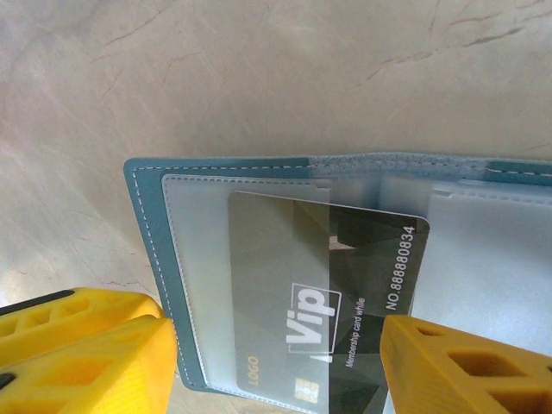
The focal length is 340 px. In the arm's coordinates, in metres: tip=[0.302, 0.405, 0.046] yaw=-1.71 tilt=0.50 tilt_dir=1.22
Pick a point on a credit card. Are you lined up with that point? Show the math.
Credit card: pixel (321, 271)
Spot straight below the gripper: (300, 304)
Error right in the picture ≈ 0.006 m
Error up in the picture ≈ 0.014 m
Picture right, in the arm's axes = (cos(yaw), sin(yaw)) = (cos(-1.71), sin(-1.71)) = (-0.139, -0.990)
Picture up, in the arm's axes = (-sin(yaw), cos(yaw)) = (0.990, -0.139)
Move = error right × picture right + error up × picture up = 0.006 × (-0.139, -0.990) + 0.014 × (0.990, -0.139) = (0.013, -0.008) m
New position = tip + move = (0.302, 0.405) + (0.013, -0.008) = (0.315, 0.397) m
Distance to move = √(0.013² + (-0.008)²) = 0.015 m
Lined up (within 0.02 m)? 0.015 < 0.02, so yes
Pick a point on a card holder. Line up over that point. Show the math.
Card holder: pixel (484, 285)
Spot straight below the gripper: (300, 304)
Error right in the picture ≈ 0.047 m
Error up in the picture ≈ 0.017 m
Picture right, in the arm's axes = (cos(yaw), sin(yaw)) = (cos(-1.71), sin(-1.71)) = (-0.139, -0.990)
Picture up, in the arm's axes = (-sin(yaw), cos(yaw)) = (0.990, -0.139)
Move = error right × picture right + error up × picture up = 0.047 × (-0.139, -0.990) + 0.017 × (0.990, -0.139) = (0.010, -0.049) m
New position = tip + move = (0.302, 0.405) + (0.010, -0.049) = (0.312, 0.356) m
Distance to move = √(0.010² + (-0.049)²) = 0.050 m
Lined up to begin with (within 0.02 m)? 0.050 ≥ 0.02, so no
